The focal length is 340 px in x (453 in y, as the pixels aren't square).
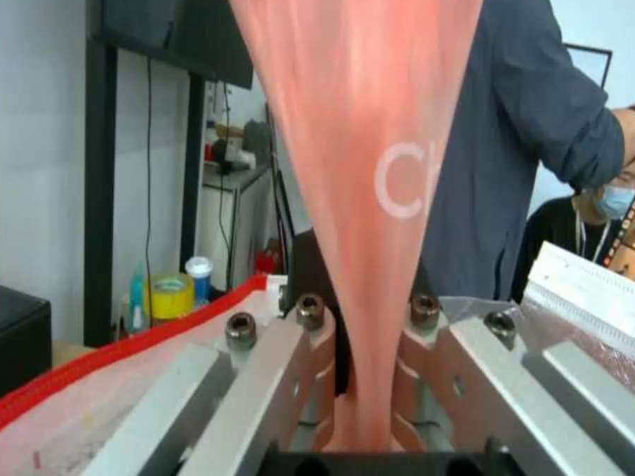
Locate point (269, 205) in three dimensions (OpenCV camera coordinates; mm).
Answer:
(-344, -175, 2448)

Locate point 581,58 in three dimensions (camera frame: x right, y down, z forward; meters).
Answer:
(1.642, -0.838, 2.069)

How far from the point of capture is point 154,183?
983 millimetres

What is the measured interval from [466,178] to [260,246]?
1.725m

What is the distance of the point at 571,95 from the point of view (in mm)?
614

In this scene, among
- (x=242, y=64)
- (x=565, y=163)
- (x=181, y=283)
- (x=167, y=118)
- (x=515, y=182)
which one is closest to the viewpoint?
(x=565, y=163)

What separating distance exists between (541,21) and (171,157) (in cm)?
99.5

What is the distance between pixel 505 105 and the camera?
2.246ft

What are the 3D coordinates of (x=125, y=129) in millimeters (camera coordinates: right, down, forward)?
(-456, -193, 810)

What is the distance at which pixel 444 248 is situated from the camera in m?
0.796

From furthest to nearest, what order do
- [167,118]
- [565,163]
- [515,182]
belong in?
1. [167,118]
2. [515,182]
3. [565,163]

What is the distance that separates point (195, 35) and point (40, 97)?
317 millimetres

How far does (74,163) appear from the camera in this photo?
735 mm

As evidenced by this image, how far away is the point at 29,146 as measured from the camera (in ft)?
2.048

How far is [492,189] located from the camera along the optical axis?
0.749 metres

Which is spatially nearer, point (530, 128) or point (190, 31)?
point (530, 128)

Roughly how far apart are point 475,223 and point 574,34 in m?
2.115

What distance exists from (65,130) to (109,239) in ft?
0.603

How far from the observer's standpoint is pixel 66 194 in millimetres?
728

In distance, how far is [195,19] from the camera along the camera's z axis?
76.1cm

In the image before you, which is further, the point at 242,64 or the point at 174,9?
the point at 242,64

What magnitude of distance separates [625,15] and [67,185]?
9.732ft

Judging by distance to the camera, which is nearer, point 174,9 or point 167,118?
point 174,9
